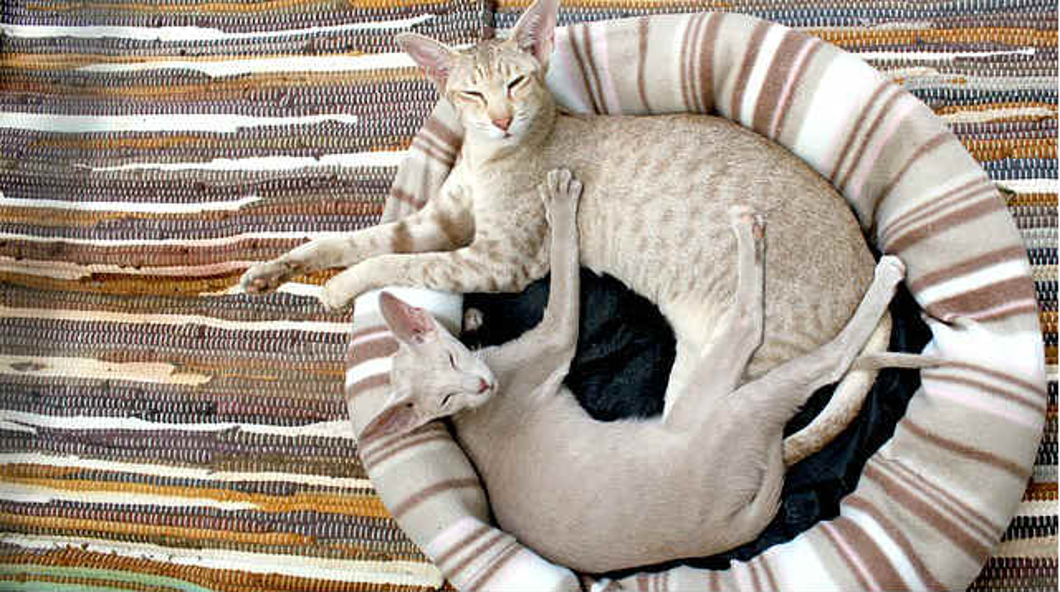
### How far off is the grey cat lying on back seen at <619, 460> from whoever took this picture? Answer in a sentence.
I'd estimate 104.9 centimeters.

